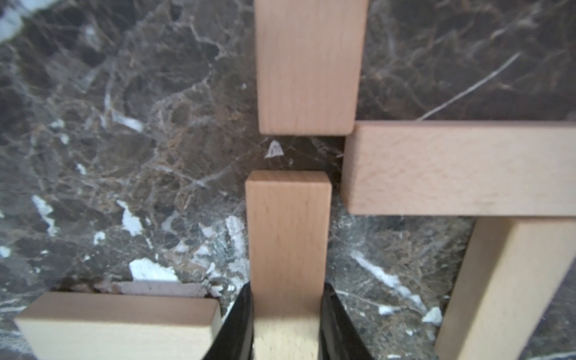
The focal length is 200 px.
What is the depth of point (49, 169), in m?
0.08
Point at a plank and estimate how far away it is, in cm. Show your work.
Pixel: (309, 33)
Edges: (257, 67), (360, 67)
Size in the image = 360 - 257 = 103 px
Real size ~ 2.8 cm
Distance = focal length * real size / size in the image = 200 * 2.8 / 103 = 5.4 cm
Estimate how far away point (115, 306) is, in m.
0.10
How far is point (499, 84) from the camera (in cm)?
7.0
